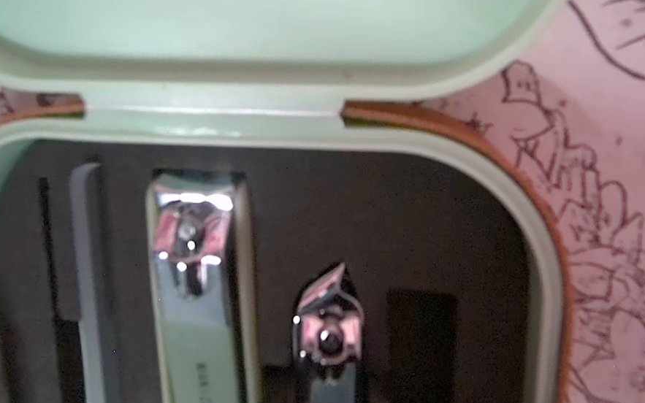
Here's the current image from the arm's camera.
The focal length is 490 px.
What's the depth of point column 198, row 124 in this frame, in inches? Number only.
3.0
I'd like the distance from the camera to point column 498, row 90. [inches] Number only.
3.3
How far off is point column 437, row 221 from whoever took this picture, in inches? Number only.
3.2
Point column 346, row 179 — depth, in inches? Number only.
3.2
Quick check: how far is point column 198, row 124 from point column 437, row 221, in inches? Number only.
1.6
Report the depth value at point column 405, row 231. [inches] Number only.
3.3
